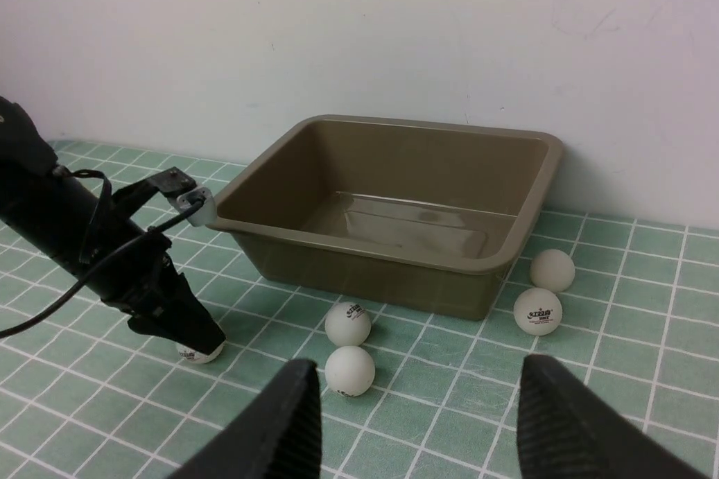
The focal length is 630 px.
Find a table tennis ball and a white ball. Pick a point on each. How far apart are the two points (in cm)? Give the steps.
Table tennis ball: at (551, 265), depth ≈ 56.0 cm
White ball: at (351, 363), depth ≈ 49.8 cm
Difference in the image plane ≈ 19.0 cm
Depth difference = 56.0 − 49.8 = 6.2 cm
Straight-line distance = √(difference in the image plane² + depth difference²) = √(19.0² + 6.2²) = 20.0 cm
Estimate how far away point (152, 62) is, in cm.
82.7
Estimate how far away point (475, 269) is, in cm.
48.3
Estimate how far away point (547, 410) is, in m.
0.099
